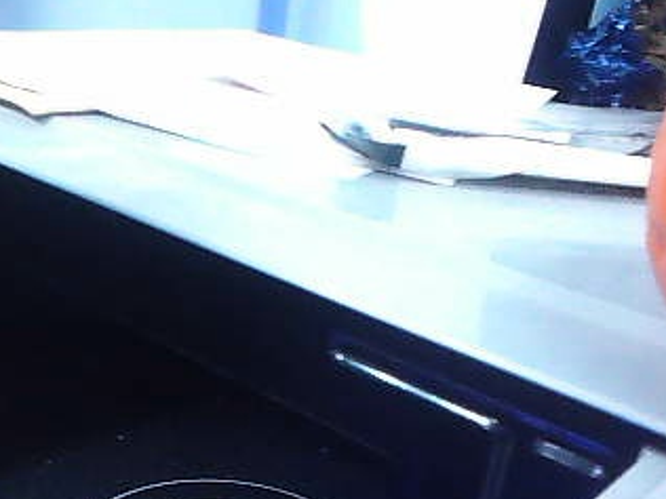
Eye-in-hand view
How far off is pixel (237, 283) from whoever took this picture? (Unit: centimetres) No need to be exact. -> approx. 19 centimetres
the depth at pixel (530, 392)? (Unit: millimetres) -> approx. 157 millimetres
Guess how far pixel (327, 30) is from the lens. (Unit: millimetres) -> approx. 892 millimetres
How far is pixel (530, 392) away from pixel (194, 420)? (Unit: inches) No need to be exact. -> approx. 17 inches
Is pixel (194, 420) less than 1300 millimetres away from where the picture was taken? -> yes
